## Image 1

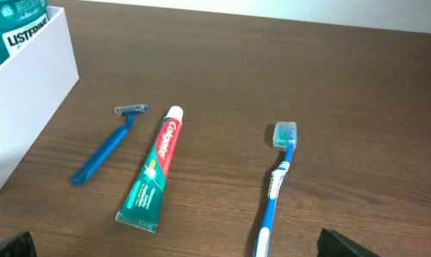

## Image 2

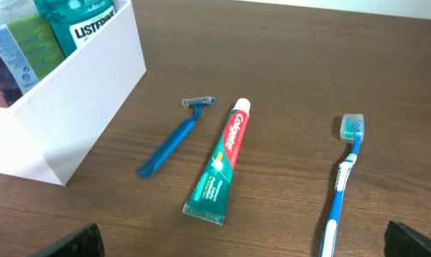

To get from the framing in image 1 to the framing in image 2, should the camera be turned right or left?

Left

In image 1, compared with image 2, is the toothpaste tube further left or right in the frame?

Left

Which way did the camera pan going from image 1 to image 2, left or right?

Left

